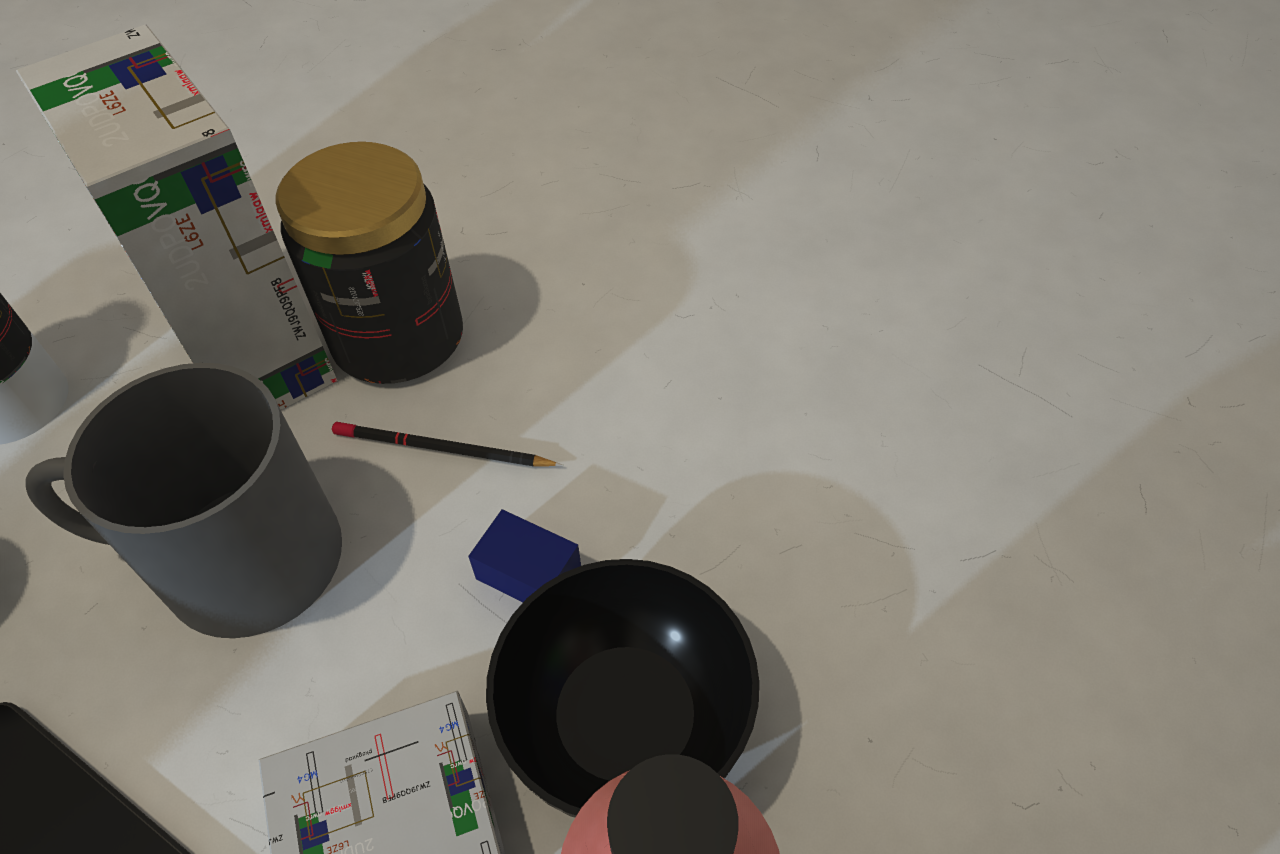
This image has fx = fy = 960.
Prompt: Is the jar located at [371, 260] less than 100 centimetres from the camera?
Response: yes

Prompt: Is the pencil located at [440, 445] less than 22 centimetres from the camera?
Response: no

Prompt: Is the spot at pixel [398, 198] less than 100 centimetres from the camera?
Response: yes

Prompt: Is the bowl located at [619, 679] less than 20 centimetres from the camera?
Response: no

